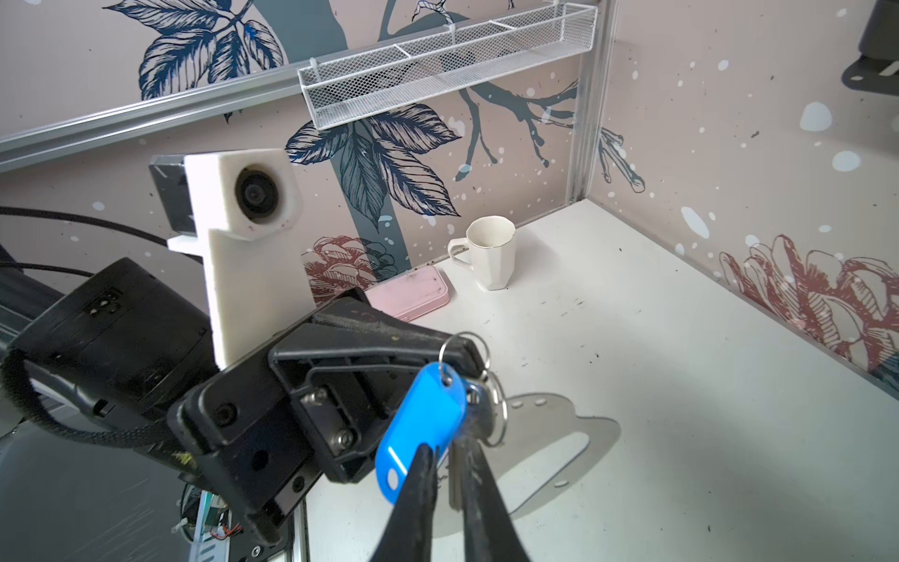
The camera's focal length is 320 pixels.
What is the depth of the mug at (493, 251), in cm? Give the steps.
Real span ≈ 11.1 cm
Edges: (468, 226), (513, 271)
Span in the image = √((513 − 468)² + (271 − 226)²) = 64 px
Depth = focal length × real span ÷ span in the image = 320 × 11.1 ÷ 64 = 55.5 cm
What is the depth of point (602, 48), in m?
0.606
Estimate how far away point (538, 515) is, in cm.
35.7
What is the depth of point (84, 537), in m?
0.411
